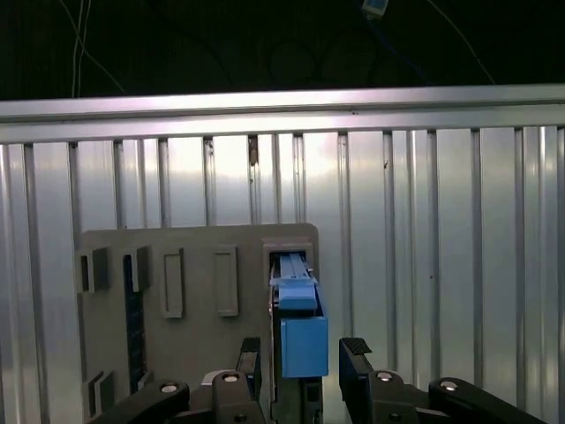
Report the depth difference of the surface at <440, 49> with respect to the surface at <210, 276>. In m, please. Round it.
My estimate is 0.80m.
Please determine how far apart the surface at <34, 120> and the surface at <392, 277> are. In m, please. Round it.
The distance is about 0.35m.
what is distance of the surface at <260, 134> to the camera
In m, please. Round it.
It's roughly 0.31m from the lens.
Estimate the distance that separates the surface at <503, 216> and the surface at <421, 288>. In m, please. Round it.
It's about 0.10m.
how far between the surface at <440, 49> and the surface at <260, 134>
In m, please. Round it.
Just about 1.06m.
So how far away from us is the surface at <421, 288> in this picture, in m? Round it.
0.32m or so.
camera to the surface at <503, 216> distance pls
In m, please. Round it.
It's roughly 0.32m from the lens.
